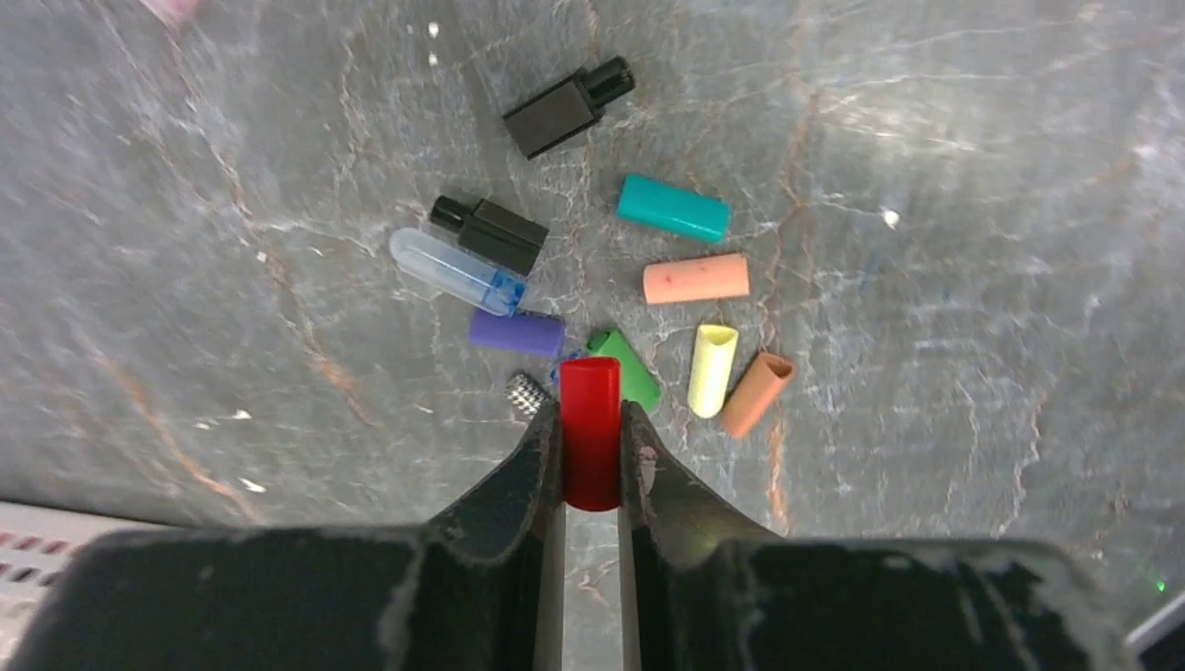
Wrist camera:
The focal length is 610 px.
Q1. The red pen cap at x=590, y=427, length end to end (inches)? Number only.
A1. 1.2

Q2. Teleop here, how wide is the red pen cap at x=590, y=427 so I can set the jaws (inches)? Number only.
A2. 0.4

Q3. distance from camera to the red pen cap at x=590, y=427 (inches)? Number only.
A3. 4.7

